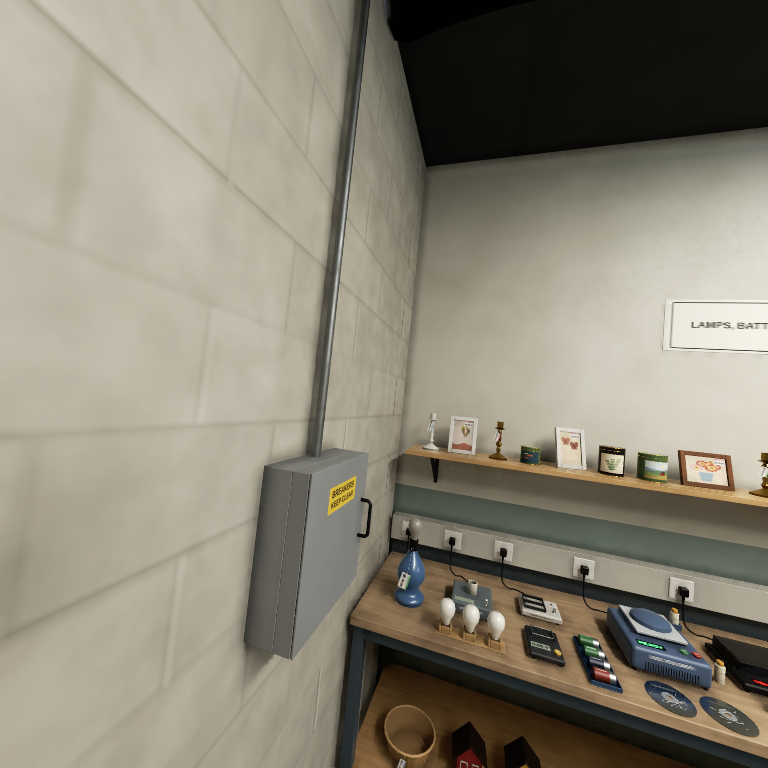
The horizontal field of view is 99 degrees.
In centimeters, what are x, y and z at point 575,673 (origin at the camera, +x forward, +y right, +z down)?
(104.4, 61.6, 93.1)

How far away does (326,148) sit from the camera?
2.693 feet

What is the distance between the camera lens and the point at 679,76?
50.53 inches

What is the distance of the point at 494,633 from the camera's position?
111.8 cm

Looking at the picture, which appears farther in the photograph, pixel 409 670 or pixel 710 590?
pixel 409 670

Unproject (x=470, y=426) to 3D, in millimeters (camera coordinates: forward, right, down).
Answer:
(1604, 427, 210)

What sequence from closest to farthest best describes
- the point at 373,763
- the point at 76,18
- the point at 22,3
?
the point at 22,3, the point at 76,18, the point at 373,763

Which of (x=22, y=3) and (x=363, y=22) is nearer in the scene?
(x=22, y=3)

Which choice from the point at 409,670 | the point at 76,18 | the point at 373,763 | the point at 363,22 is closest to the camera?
the point at 76,18

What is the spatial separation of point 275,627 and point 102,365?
1.914 feet

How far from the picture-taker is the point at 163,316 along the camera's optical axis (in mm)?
446

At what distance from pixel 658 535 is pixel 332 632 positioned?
1.455 m

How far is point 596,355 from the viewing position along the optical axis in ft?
5.178

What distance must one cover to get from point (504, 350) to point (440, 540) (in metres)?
1.032

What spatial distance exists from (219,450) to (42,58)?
0.497m

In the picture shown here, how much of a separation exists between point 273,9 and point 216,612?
3.644 ft

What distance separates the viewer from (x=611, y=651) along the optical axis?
116.2cm

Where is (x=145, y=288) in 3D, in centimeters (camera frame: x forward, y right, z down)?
(42.0, -30.9, -12.4)

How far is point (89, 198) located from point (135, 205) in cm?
5.1

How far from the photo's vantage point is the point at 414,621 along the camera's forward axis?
121.6 centimetres

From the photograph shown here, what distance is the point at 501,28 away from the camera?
3.880ft

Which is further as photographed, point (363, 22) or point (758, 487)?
point (758, 487)

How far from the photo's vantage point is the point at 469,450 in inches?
62.00
